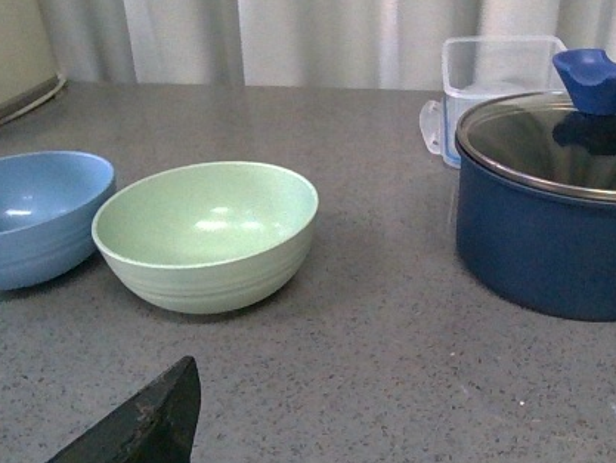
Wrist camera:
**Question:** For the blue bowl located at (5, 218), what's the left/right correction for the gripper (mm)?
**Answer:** 289 to the left

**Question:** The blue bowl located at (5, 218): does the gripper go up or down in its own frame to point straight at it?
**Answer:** down

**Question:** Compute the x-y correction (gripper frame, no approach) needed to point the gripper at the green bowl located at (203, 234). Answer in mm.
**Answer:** 137 to the left and 138 down

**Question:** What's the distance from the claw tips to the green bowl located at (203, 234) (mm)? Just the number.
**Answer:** 351

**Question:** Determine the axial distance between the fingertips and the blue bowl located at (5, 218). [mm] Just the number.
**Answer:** 308

